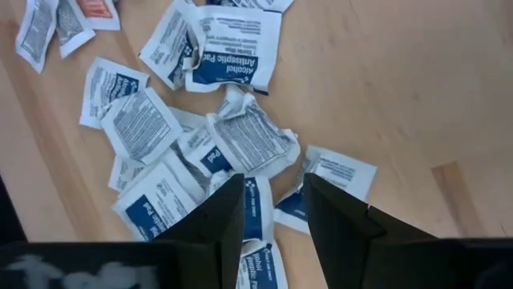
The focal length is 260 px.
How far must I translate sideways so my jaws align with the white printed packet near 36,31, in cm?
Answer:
Around 17.4 cm to the left.
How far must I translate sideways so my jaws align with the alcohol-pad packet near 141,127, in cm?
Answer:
Around 8.2 cm to the left.
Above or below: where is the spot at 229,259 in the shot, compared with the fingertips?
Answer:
The spot at 229,259 appears below the fingertips in the shot.
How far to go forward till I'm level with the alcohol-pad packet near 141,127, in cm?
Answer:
6.3 cm from the fingertips.
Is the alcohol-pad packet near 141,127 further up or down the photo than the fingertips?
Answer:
The alcohol-pad packet near 141,127 is further up in the photo.
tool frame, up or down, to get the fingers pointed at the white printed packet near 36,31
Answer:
Go up.
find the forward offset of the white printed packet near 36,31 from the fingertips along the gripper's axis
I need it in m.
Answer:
It's 0.115 m.
